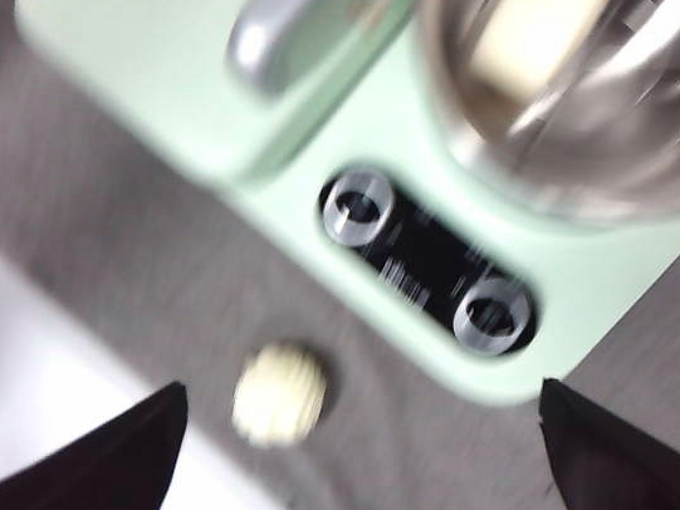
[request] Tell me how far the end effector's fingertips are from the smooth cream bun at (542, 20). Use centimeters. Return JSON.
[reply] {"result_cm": 17.9}
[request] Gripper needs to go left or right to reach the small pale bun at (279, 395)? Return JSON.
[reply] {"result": "left"}
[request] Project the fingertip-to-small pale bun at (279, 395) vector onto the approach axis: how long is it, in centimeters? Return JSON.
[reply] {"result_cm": 18.3}
